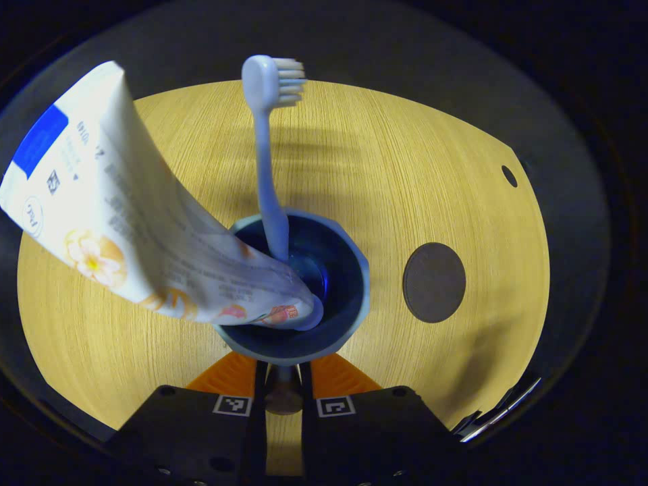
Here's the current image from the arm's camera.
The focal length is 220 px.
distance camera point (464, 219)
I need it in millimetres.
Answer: Roughly 300 millimetres.
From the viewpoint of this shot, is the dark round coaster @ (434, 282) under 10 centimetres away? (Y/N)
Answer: N.
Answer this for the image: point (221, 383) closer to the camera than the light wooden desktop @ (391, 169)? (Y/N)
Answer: Y.
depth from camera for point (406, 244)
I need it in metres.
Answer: Roughly 0.264 metres.
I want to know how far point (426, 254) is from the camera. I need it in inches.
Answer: Roughly 10.4 inches.
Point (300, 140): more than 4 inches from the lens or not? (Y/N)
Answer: Y.
